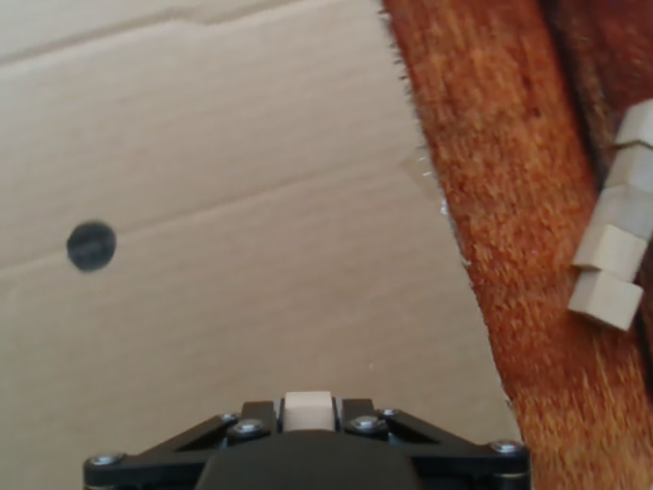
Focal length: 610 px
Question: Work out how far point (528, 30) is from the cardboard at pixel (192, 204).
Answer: 7 inches

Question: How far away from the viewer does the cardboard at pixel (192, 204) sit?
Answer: 11 inches

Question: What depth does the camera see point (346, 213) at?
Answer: 11 inches

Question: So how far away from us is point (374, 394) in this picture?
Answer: 11 inches

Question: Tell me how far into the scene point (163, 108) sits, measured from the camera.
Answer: 11 inches

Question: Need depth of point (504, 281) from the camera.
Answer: 11 inches

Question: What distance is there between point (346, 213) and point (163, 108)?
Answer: 4 inches

